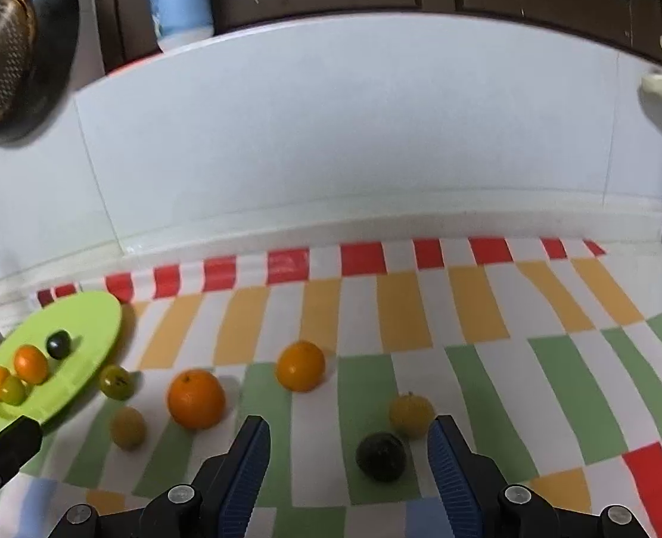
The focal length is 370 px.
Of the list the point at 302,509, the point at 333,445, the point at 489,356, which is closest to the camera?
the point at 302,509

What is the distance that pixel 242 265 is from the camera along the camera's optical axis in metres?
0.37

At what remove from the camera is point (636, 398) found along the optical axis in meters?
0.18

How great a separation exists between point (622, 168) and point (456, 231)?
246 mm

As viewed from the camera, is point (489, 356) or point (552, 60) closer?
point (489, 356)

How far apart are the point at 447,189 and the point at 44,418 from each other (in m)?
0.43

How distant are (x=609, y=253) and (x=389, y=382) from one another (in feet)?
1.02

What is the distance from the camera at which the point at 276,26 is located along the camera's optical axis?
28.1cm

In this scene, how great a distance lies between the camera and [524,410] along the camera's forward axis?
0.20 metres

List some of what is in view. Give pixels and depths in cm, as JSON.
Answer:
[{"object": "tan fruit", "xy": [128, 426], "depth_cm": 20.0}, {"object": "dark fruit", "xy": [381, 456], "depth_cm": 16.5}, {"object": "green fruit", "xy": [115, 380], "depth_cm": 23.6}, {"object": "green plate", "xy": [96, 310], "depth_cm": 34.2}, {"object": "yellow fruit", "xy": [410, 414], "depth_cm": 18.7}]

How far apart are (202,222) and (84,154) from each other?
0.546 ft

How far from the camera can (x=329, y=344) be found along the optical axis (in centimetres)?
27.5

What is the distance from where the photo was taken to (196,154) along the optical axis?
340 mm

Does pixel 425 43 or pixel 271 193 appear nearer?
pixel 425 43

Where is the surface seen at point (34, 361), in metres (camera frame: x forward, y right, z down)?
(0.253, -0.280, 0.072)

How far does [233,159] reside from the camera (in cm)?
34.6

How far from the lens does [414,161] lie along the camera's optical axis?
0.35 metres

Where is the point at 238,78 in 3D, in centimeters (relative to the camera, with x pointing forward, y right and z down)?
(30.4, -8.6, -18.0)
